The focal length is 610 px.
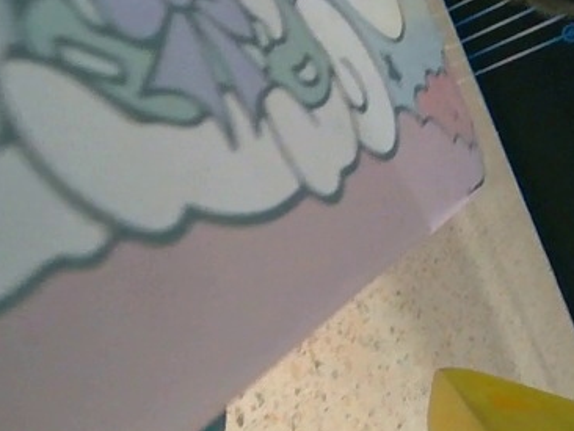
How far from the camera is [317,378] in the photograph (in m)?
0.18

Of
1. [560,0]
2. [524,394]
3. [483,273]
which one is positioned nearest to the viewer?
[524,394]

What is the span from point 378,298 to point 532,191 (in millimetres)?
447

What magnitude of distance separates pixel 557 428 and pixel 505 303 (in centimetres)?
33.6

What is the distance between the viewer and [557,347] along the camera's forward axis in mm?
475

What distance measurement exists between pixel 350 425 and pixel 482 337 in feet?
0.53

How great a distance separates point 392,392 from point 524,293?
259 millimetres

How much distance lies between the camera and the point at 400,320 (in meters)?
0.25

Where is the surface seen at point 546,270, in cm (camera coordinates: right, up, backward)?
(22.7, -4.7, -54.4)

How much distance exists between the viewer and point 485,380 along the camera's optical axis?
86 millimetres

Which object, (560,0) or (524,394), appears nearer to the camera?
(524,394)

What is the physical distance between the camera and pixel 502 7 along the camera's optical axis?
0.61m

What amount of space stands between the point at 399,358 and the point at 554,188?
1.476ft

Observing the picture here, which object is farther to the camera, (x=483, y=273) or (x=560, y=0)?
(x=483, y=273)

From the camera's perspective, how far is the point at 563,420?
0.245ft

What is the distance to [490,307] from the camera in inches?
14.21

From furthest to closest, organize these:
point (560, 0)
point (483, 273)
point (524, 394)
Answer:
point (483, 273) → point (560, 0) → point (524, 394)

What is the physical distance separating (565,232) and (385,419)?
47.7 centimetres

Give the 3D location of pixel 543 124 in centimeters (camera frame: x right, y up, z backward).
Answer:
(25.6, 9.1, -61.2)

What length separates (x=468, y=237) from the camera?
0.37 metres

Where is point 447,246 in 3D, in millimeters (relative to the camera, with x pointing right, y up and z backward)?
(86, -16, -331)

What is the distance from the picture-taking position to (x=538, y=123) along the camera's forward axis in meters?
0.61
